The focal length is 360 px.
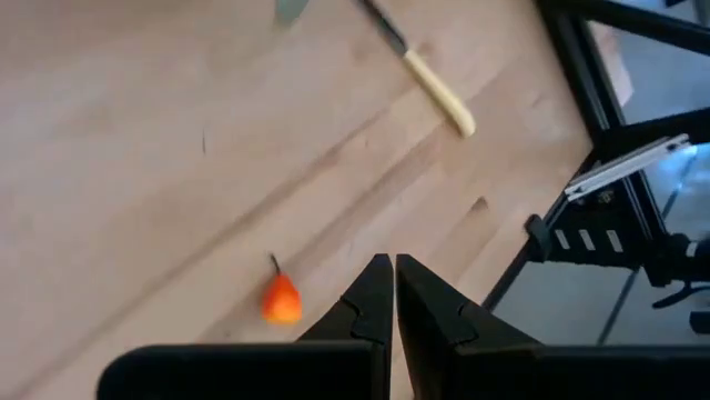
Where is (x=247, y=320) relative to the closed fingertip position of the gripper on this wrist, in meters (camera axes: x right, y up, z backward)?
(-0.090, -0.066, -0.150)

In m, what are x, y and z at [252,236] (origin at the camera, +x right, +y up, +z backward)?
(-0.078, -0.024, -0.265)

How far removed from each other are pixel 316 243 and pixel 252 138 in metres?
0.096

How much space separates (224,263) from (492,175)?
302 mm

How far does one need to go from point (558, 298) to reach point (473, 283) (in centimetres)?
185.4

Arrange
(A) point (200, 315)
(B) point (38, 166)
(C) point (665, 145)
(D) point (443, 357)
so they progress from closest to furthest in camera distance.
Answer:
(D) point (443, 357) < (B) point (38, 166) < (A) point (200, 315) < (C) point (665, 145)

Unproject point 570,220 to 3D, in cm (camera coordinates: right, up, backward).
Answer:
(37.4, -3.0, -62.7)

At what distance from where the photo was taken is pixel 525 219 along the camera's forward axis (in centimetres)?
43.8

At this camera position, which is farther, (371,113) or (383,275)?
(371,113)

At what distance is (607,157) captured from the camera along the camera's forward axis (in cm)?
52.4

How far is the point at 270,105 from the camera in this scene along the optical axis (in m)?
0.276

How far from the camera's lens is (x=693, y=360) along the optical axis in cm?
3.5

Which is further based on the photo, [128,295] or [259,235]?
[259,235]

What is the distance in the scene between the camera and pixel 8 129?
7.76 inches

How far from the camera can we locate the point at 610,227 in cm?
58.9

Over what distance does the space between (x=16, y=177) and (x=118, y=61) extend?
0.089 meters

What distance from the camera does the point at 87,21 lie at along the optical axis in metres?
0.218

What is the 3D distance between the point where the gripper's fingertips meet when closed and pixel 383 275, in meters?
0.021

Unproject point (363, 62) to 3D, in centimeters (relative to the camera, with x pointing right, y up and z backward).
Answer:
(0.5, 12.7, -32.4)

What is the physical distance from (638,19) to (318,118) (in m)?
0.406

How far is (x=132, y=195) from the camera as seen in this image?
0.742ft

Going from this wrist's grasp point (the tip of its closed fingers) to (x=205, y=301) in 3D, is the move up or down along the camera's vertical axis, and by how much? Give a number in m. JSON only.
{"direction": "down", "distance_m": 0.048}

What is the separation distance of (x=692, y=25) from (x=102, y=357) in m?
0.623

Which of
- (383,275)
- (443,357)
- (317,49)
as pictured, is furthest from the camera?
(317,49)

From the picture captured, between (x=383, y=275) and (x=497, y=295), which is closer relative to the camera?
(x=383, y=275)

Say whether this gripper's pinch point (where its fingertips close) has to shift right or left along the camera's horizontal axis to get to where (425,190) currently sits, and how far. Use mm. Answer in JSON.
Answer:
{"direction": "right", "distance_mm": 57}

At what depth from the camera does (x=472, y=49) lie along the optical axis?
402 millimetres
